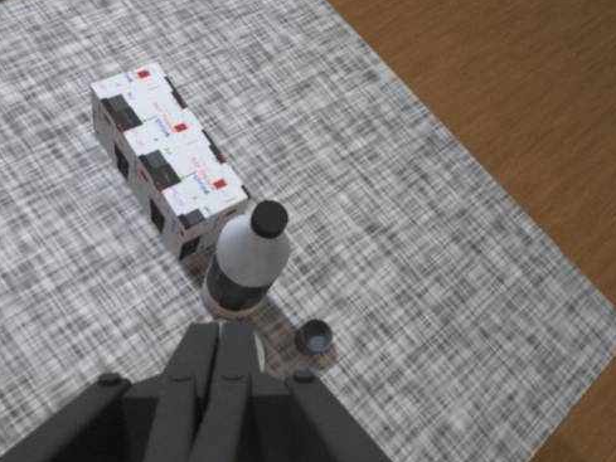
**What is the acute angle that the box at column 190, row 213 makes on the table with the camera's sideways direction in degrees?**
53

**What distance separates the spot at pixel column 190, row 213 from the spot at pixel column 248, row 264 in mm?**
109

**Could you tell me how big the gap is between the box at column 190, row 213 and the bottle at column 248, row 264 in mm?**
30

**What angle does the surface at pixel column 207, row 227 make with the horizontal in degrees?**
90

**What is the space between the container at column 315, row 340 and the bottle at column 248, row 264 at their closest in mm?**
54

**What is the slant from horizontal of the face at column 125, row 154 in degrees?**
90

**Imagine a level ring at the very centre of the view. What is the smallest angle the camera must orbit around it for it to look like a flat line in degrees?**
57

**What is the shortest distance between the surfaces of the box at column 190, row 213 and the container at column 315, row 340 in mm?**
139

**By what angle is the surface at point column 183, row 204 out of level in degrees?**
0

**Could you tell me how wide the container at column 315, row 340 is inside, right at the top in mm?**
35

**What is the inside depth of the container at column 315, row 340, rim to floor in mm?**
25

